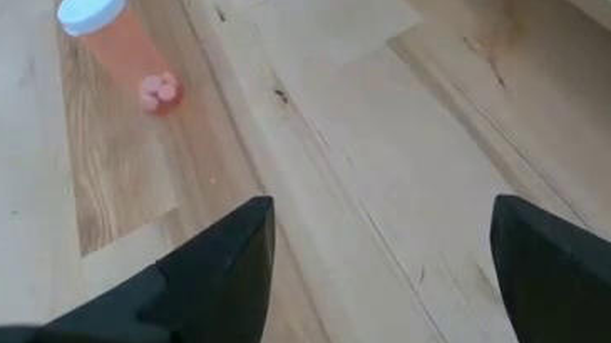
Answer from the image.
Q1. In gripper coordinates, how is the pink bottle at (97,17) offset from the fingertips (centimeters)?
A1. 10.6 cm to the left, 2.0 cm up and 12.0 cm forward

